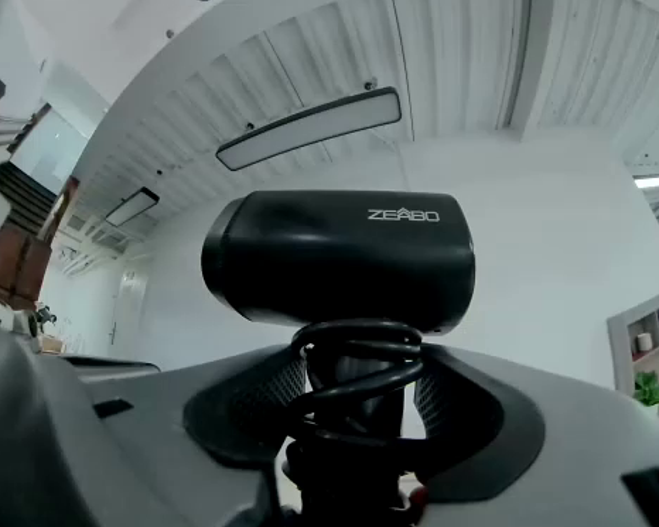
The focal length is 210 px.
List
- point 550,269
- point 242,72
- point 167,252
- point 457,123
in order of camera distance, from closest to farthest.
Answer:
point 550,269 → point 242,72 → point 457,123 → point 167,252

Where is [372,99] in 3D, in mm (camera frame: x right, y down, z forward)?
(194, -818, 869)

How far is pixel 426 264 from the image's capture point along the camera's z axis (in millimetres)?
87

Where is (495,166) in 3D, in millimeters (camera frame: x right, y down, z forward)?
(1158, -676, 1127)

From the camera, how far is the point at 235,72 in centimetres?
100.7

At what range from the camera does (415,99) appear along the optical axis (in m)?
1.114

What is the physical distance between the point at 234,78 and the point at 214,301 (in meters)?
1.646

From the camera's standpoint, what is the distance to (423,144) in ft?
4.644

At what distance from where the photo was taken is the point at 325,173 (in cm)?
170.0

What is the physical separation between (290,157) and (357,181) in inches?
25.31

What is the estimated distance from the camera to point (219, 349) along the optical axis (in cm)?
152.6

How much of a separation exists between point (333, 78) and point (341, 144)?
0.551 metres

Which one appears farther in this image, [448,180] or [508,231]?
[448,180]

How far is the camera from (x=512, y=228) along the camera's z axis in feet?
3.220

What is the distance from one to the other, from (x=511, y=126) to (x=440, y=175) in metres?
0.815

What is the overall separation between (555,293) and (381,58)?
66.45 inches

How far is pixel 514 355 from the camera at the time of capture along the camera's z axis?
2.649ft

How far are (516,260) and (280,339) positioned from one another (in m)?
1.504

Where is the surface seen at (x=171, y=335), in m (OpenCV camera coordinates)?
(-1.499, 0.698, 1.805)

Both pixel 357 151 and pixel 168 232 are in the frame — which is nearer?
pixel 357 151

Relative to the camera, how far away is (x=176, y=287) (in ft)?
6.554

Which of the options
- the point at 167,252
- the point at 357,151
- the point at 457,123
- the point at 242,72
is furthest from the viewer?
the point at 167,252

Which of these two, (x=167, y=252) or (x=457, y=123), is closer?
(x=457, y=123)
